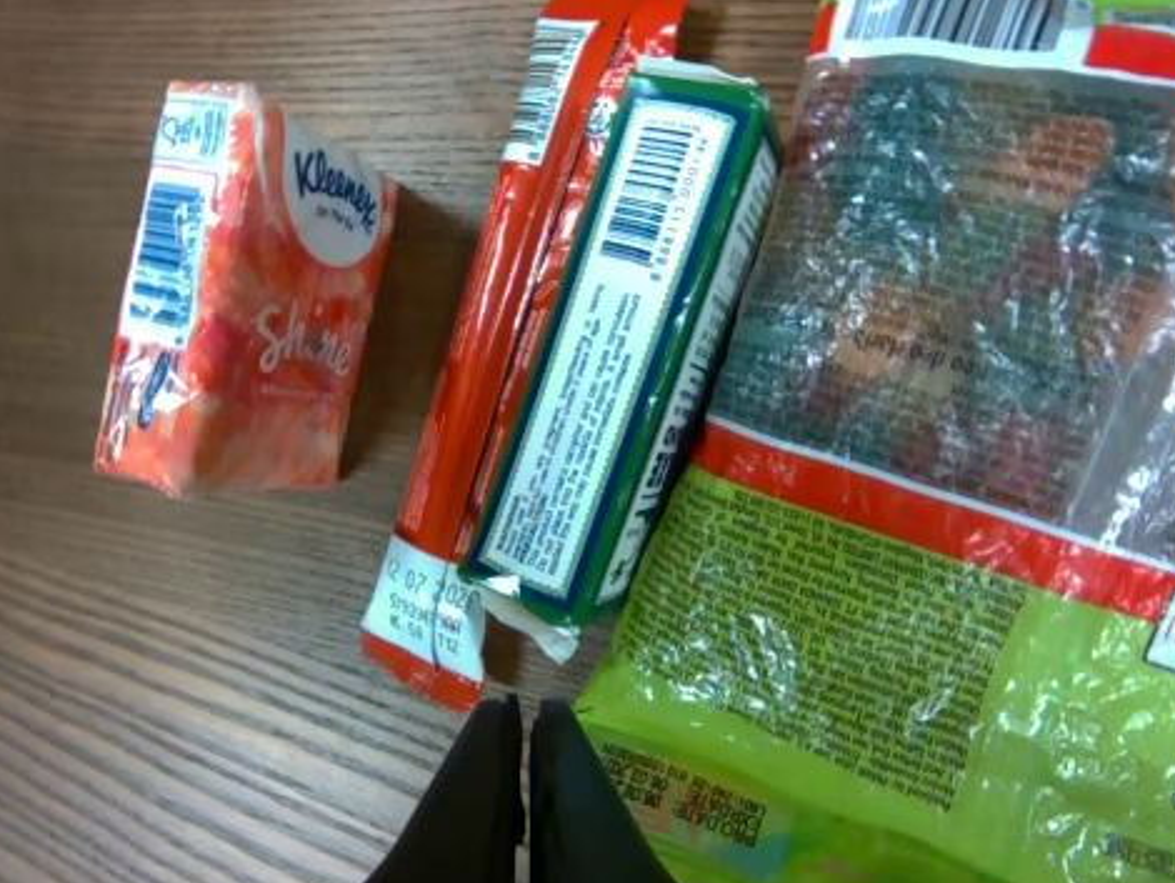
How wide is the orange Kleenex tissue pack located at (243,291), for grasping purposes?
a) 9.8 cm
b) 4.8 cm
b
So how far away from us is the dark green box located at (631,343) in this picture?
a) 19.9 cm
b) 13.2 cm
b
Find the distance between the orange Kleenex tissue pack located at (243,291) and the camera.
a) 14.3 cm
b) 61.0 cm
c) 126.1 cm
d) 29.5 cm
a
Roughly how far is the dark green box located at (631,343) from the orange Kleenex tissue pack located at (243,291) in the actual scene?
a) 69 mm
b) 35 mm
a
